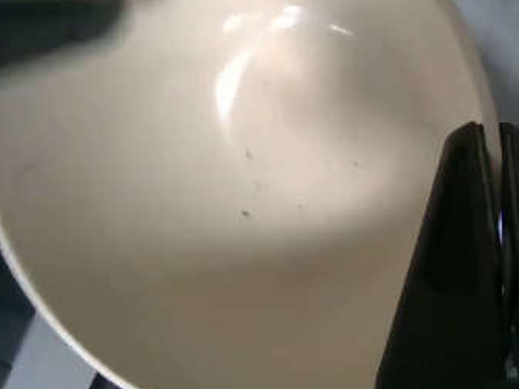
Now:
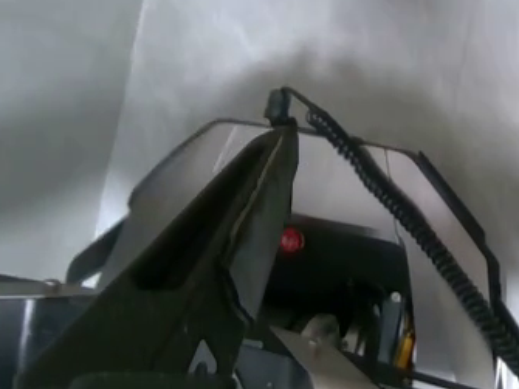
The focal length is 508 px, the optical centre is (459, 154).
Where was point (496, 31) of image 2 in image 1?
out of view
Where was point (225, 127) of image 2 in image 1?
hidden
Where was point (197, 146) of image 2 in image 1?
hidden
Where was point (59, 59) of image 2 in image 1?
hidden
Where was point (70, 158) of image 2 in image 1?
hidden
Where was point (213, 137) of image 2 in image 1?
hidden
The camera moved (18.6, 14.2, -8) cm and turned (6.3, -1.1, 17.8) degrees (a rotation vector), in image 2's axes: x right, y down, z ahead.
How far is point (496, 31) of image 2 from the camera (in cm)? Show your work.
In image 1: out of view, so can't triangulate
Depth ≈ 80.2 cm
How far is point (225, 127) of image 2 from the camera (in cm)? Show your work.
In image 1: hidden, so can't triangulate
Depth ≈ 57.4 cm
